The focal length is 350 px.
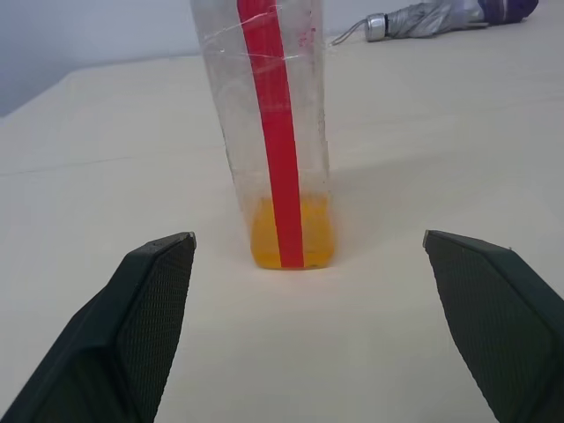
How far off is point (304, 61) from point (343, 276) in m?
0.098

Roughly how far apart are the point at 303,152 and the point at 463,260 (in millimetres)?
80

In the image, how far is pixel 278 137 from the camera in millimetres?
140

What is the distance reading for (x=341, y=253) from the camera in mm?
180

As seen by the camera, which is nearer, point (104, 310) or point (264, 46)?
point (104, 310)

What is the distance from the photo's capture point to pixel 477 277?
0.077 metres

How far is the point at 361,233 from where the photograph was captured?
0.622ft

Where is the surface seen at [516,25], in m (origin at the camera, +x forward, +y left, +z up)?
(0.493, -0.335, 0.268)

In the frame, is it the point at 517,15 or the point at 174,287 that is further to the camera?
the point at 517,15

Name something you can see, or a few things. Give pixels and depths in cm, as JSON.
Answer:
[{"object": "bottle", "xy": [275, 132], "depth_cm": 13.9}, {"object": "plain red label strip", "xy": [275, 150], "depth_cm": 14.3}]

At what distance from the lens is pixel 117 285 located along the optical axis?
0.067 m

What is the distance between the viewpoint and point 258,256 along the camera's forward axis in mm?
174

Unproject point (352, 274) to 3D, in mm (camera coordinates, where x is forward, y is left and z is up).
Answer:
(169, -34, -30)

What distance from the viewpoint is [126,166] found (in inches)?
11.59

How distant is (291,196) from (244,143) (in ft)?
0.101

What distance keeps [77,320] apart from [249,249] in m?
0.132

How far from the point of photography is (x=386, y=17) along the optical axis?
0.507 m

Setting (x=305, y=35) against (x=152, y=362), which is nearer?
(x=152, y=362)
